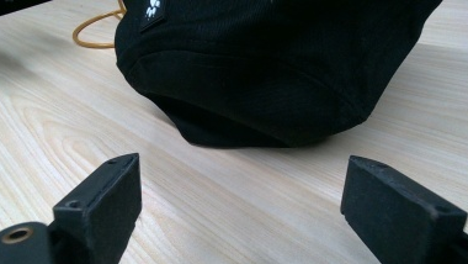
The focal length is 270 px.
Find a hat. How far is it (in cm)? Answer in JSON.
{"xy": [265, 72], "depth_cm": 13.7}
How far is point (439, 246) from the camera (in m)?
0.06
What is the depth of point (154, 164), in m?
0.18
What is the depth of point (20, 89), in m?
0.29
